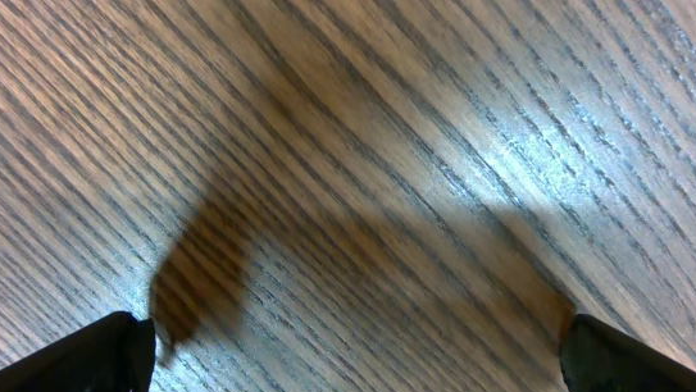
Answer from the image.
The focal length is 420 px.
Query: How far off is the spot at pixel (55, 37) from whoever took this picture, in cm?
Result: 8.7
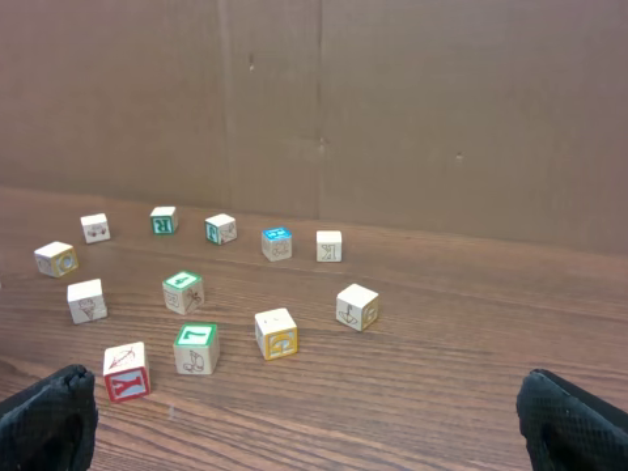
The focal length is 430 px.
Query: How far off is the spot at pixel (398, 22) from whoever took this picture, in cm?
Result: 51.0
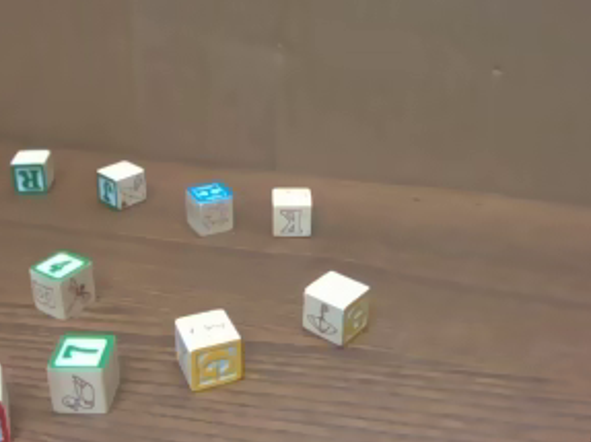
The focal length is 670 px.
Query: How far off is the spot at pixel (532, 270) from whoever took this picture, in cm?
Result: 49.3
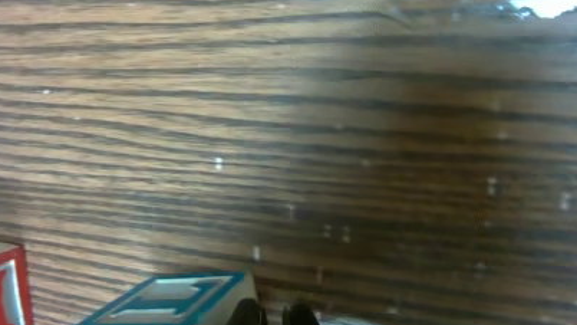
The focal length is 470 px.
Query: How far off is the spot at pixel (144, 26) from whoever took this picture, in cm?
Result: 11.1
